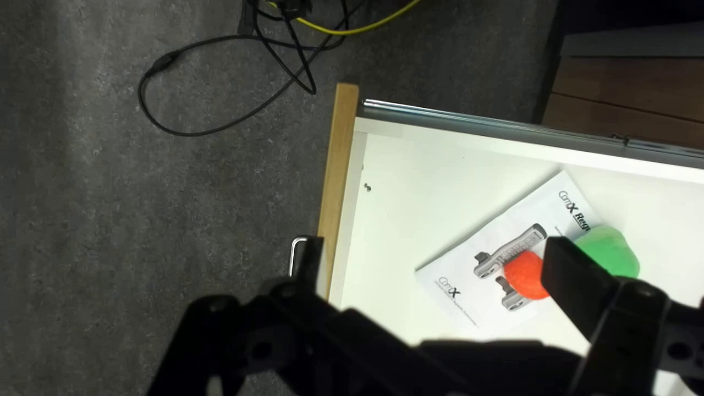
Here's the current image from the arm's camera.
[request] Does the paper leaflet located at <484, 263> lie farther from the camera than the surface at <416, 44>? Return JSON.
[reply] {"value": false}
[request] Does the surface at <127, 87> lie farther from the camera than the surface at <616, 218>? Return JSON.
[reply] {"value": true}
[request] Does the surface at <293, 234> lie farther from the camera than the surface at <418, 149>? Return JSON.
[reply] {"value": true}
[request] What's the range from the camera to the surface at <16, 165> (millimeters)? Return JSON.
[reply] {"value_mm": 1279}
